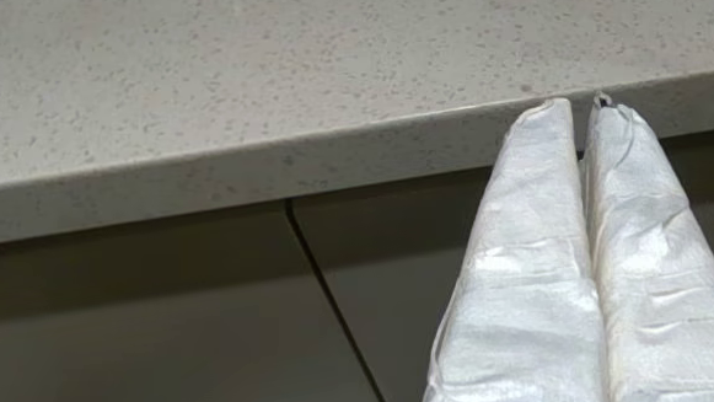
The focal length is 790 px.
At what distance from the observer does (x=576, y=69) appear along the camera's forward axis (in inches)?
13.02

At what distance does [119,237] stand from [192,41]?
103 mm

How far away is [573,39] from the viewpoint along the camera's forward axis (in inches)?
13.47

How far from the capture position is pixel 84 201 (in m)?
0.38

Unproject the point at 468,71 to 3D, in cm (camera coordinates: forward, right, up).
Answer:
(34.8, 5.0, 5.7)

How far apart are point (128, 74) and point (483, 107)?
18.2 centimetres

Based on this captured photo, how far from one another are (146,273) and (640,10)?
271 millimetres

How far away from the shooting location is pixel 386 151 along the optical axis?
13.62 inches

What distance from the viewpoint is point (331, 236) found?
1.291ft

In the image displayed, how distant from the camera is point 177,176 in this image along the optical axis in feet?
1.19

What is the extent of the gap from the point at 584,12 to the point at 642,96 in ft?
0.18

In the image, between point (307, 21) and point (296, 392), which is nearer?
point (307, 21)

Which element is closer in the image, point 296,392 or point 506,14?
point 506,14

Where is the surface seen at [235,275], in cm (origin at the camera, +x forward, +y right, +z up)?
(42.0, -6.0, -3.8)

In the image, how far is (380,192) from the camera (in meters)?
0.37

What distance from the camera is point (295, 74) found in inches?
14.85

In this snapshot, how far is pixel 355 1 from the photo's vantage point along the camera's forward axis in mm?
401

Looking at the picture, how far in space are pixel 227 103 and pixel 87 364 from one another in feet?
0.64

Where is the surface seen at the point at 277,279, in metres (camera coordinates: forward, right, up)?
(0.424, -0.039, -0.040)

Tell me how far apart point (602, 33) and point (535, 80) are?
4.1 cm
